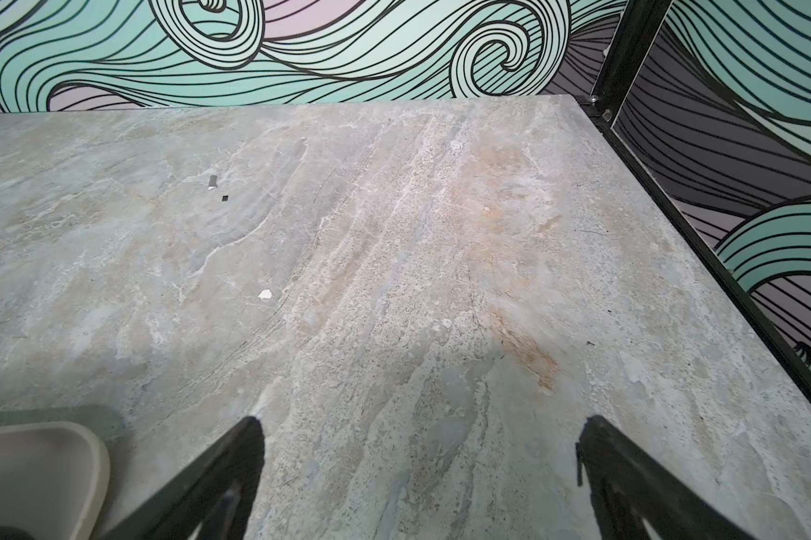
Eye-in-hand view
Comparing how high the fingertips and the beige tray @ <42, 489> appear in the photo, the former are higher.
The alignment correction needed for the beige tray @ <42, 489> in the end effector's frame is 170 millimeters to the left and 68 millimeters down.
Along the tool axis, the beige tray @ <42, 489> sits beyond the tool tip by 24 millimeters.
